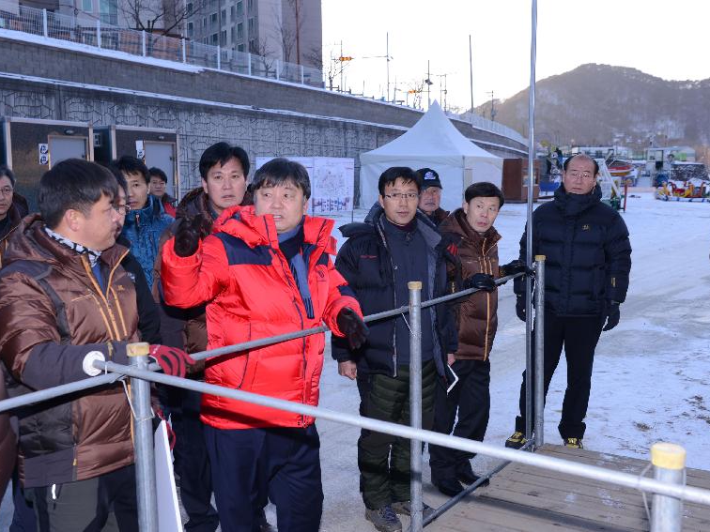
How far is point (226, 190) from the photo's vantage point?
3482mm

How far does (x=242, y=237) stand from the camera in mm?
2534

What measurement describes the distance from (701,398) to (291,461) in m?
4.44

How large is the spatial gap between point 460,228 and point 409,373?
50.9 inches

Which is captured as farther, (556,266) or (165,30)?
(165,30)

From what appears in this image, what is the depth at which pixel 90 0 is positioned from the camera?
34.0 meters

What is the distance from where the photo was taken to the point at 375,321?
3.59 metres

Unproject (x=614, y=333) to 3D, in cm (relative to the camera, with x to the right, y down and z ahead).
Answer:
(309, 81, 798)

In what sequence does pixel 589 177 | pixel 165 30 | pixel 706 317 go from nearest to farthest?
1. pixel 589 177
2. pixel 706 317
3. pixel 165 30

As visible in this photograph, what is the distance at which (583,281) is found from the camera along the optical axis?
4514 mm

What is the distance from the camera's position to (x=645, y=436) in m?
4.89

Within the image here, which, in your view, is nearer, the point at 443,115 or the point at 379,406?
the point at 379,406

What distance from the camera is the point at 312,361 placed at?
265 cm

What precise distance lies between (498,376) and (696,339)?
297 centimetres

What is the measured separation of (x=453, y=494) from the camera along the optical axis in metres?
4.00

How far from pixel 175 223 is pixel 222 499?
123 cm

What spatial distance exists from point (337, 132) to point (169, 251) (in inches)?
1087

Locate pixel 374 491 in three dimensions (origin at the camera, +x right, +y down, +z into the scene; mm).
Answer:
(105, 1233, 3659)

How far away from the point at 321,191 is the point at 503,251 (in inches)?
237

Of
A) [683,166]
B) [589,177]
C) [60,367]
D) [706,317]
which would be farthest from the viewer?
[683,166]

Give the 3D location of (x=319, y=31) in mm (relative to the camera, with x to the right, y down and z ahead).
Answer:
(-4008, -26712, 76039)

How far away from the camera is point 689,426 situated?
16.6ft
